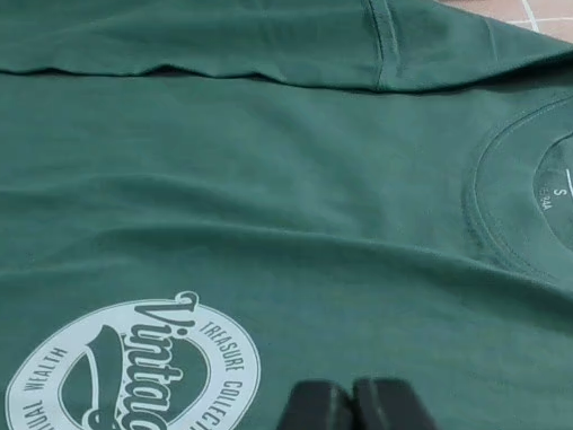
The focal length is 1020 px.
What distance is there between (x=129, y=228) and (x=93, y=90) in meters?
0.13

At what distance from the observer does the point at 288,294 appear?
0.36 meters

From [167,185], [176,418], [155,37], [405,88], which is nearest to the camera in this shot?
[176,418]

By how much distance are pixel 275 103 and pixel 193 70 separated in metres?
0.06

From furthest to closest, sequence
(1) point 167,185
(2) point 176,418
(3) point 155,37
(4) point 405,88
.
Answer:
(3) point 155,37, (4) point 405,88, (1) point 167,185, (2) point 176,418

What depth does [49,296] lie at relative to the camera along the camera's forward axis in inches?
14.83

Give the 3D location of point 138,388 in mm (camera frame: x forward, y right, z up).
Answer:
(334, -48, -56)

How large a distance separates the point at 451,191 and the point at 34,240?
0.547 feet

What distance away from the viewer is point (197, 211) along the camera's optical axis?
411mm

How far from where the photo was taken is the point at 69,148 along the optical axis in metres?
0.46

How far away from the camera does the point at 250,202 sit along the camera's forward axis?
412mm

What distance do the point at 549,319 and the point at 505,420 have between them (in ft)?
0.16

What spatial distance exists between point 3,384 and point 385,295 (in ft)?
0.43

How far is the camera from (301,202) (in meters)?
0.41

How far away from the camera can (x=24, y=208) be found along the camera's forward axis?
1.393ft

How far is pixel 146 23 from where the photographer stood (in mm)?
534

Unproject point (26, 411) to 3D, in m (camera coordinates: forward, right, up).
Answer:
(0.329, -0.082, -0.062)

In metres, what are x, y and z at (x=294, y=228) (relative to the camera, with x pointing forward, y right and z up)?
(0.396, 0.003, -0.005)

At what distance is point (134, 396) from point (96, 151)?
0.515 feet

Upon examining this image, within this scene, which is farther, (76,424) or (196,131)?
(196,131)

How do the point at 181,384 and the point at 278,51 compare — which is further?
the point at 278,51

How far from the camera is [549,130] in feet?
1.44

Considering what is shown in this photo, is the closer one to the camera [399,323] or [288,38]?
[399,323]
